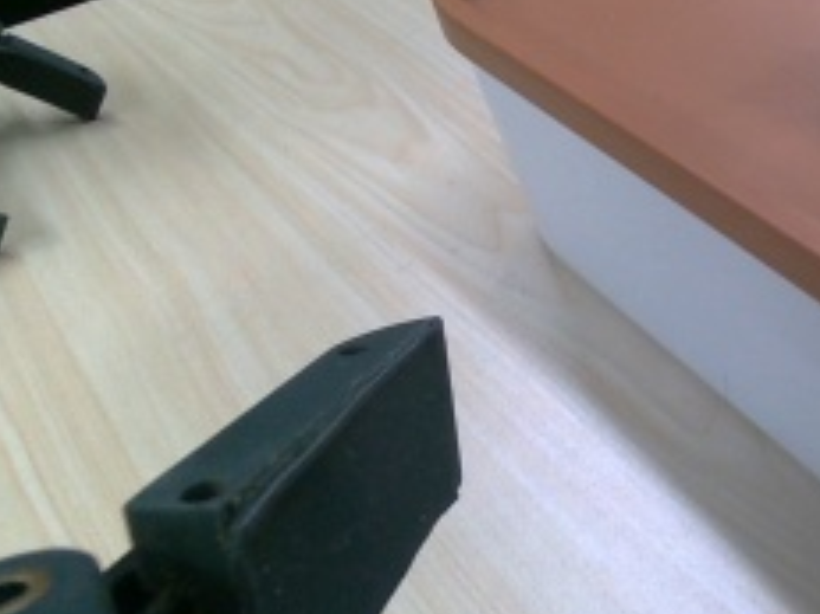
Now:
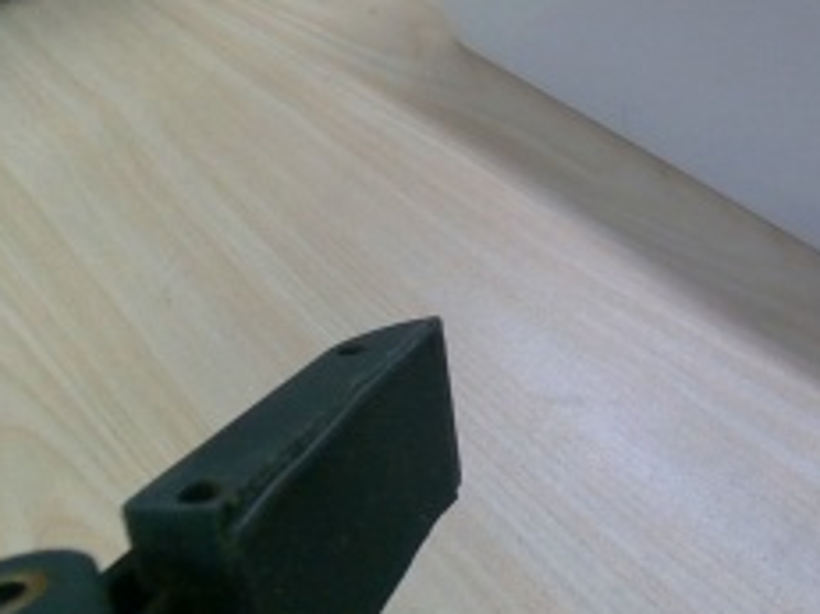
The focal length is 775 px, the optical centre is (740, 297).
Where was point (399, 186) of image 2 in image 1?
[481, 425]
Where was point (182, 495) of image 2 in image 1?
on the gripper
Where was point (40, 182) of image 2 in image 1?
[105, 374]
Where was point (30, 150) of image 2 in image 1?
[95, 329]
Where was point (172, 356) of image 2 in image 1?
out of view
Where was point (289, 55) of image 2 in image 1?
[363, 230]
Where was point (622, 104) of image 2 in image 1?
[726, 372]
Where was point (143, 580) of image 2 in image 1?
on the gripper
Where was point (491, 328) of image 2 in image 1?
out of view
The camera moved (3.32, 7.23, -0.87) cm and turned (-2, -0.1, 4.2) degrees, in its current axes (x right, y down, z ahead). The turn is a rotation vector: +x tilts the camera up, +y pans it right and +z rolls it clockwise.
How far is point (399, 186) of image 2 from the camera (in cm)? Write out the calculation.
Match in image 1: (481, 425)
Lens distortion: small
With the camera's turn undone = (481, 425) rotated by (2, 0.1, -4.2) degrees = (493, 416)
Parallax in y = 416 − 186 = 230 px
Pixels from centre = 416 − 297 = 119 px
Depth = (focal length × move down − pixels from centre × move ahead) ÷ parallax = (775 × 7.23 − 119 × (-0.87)) ÷ 230 = (5603.25 − (-103.53)) ÷ 230 = 5706.78 ÷ 230 = 24.8 cm
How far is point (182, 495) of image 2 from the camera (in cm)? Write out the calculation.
Match in image 1: it moves with the camera, so can't triangulate
Depth ≈ 5.8 cm
